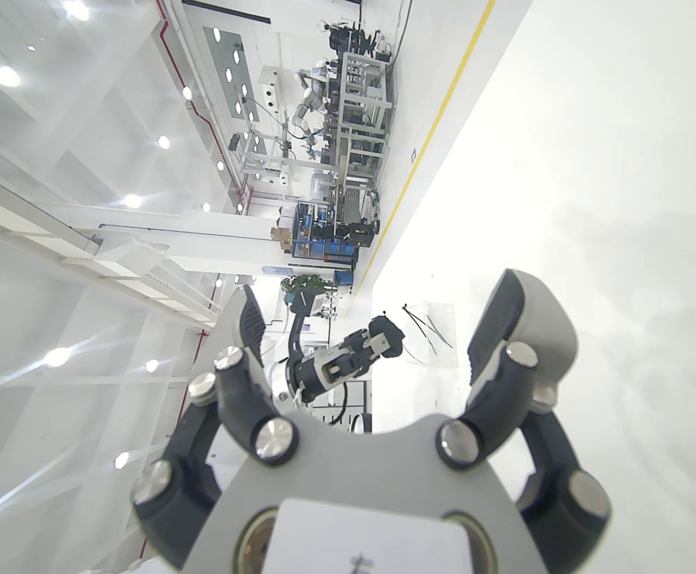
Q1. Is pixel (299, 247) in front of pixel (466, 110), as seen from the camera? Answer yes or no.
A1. no

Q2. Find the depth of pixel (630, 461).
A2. about 14 cm

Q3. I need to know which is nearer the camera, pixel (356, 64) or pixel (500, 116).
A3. pixel (500, 116)

